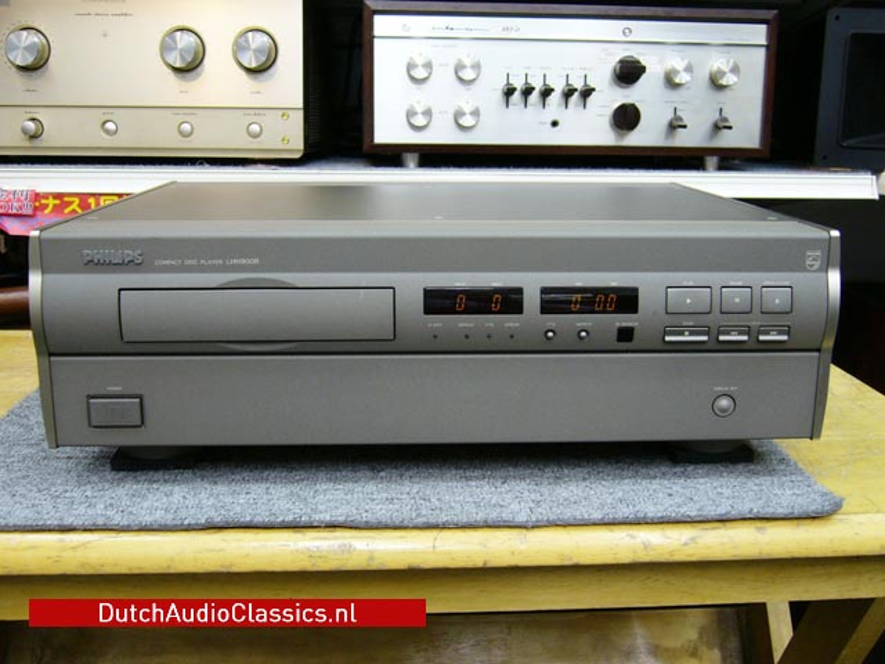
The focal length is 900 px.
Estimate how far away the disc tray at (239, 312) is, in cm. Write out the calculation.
Opposite edges: (119, 314), (395, 314)
Actual size ~ 16.1 cm
Size in the image = 395 - 119 = 276 px
Depth = focal length * actual size / size in the image = 900 * 16.1 / 276 = 52.5 cm
